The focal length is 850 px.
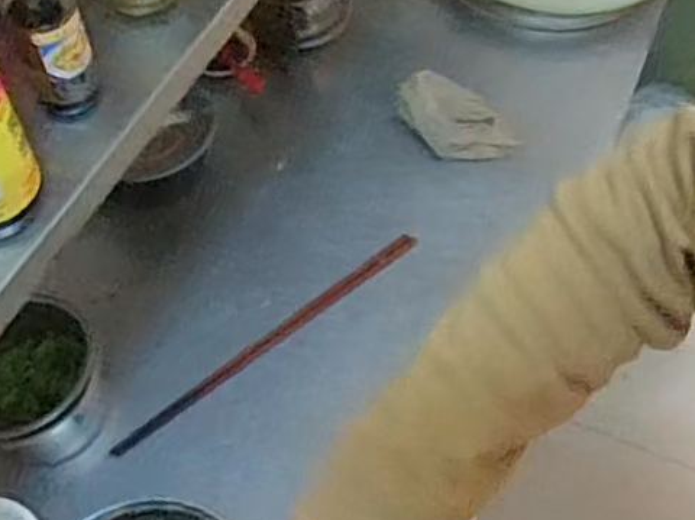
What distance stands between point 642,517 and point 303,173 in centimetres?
104.4

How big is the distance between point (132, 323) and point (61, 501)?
205mm

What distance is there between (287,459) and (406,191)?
371mm

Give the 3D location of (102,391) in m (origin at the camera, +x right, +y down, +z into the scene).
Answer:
(-0.263, 0.141, 0.923)

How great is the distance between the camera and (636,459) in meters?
1.672

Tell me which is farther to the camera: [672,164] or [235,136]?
[235,136]

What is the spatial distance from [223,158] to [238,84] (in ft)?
0.414

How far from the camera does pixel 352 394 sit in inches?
35.31

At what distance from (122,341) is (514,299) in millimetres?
644

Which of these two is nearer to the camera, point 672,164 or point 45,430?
point 672,164

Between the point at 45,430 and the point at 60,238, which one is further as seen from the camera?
the point at 45,430

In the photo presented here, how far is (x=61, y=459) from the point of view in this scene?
88.5cm

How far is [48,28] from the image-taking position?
558mm

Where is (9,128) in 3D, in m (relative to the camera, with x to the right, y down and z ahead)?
(-0.205, -0.080, 0.518)

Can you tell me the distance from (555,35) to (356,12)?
0.291 m

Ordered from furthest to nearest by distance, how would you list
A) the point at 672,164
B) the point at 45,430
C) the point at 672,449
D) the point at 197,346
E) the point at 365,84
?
1. the point at 672,449
2. the point at 365,84
3. the point at 197,346
4. the point at 45,430
5. the point at 672,164

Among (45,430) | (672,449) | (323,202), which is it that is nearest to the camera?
(45,430)

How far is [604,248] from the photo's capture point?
42.5 centimetres

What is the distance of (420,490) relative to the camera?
16.10 inches

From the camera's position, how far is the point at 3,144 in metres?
0.513

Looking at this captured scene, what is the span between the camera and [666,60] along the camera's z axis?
1.630 metres

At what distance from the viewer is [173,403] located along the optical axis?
3.009 feet

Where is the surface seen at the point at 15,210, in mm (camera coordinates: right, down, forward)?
(-212, -32, 547)
